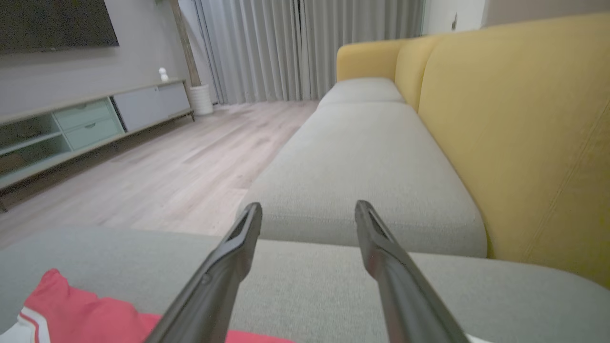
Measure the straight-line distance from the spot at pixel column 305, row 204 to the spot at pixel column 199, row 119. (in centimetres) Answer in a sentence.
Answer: The direct distance between the spot at pixel column 305, row 204 and the spot at pixel column 199, row 119 works out to 288.8 centimetres.
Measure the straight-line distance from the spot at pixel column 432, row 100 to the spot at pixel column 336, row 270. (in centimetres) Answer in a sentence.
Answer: The direct distance between the spot at pixel column 432, row 100 and the spot at pixel column 336, row 270 works out to 100.5 centimetres.
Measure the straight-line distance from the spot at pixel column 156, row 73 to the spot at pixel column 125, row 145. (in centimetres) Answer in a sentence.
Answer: The direct distance between the spot at pixel column 156, row 73 and the spot at pixel column 125, row 145 works out to 96.8 centimetres.
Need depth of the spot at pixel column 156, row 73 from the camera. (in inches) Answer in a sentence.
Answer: The spot at pixel column 156, row 73 sits 104.0 inches from the camera.
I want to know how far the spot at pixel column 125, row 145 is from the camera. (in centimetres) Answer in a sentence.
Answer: In camera coordinates, the spot at pixel column 125, row 145 has a depth of 228.7 centimetres.
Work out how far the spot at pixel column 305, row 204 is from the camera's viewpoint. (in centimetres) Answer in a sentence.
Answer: In camera coordinates, the spot at pixel column 305, row 204 has a depth of 52.7 centimetres.
